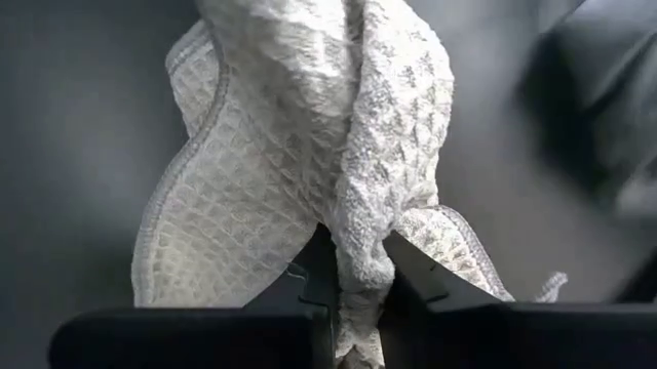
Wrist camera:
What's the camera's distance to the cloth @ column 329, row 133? 3.6 in.
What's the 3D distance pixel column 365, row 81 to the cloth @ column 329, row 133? 0.7 in.
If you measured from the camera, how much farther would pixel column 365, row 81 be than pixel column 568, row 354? 2.0 in.
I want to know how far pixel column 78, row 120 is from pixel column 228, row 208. 4.1 in.
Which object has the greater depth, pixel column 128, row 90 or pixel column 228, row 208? Pixel column 128, row 90.
